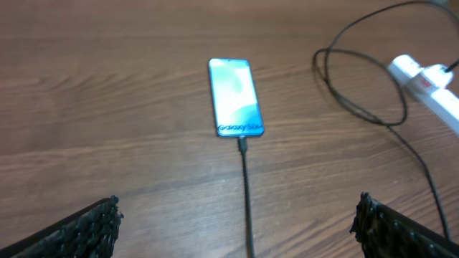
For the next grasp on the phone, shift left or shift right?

right

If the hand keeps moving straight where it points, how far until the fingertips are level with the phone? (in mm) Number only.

286

